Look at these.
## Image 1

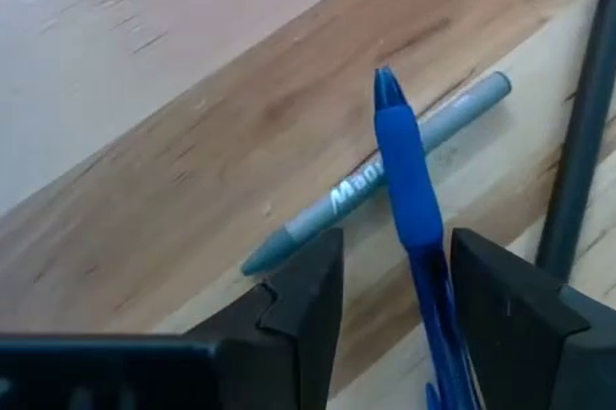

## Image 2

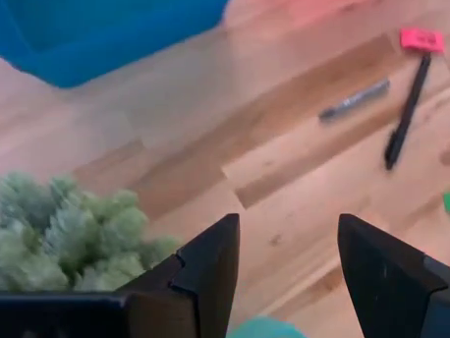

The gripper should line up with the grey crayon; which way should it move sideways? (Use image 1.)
right
